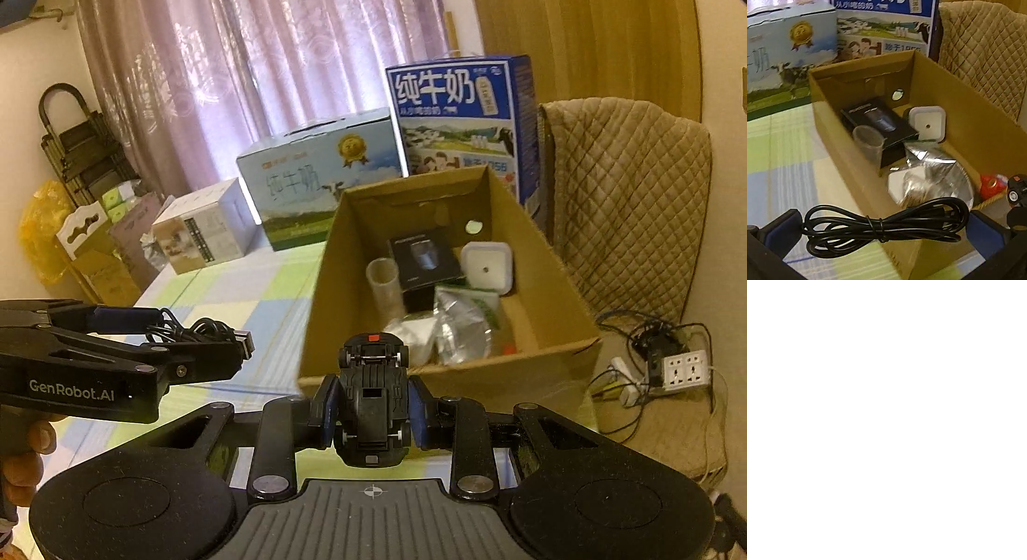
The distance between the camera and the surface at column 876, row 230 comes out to 14.3 centimetres.
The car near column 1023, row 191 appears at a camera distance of 18.6 centimetres.
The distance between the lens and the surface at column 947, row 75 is 44.5 centimetres.
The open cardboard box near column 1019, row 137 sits 34.4 centimetres from the camera.
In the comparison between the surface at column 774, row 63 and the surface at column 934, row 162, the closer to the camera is the surface at column 934, row 162.
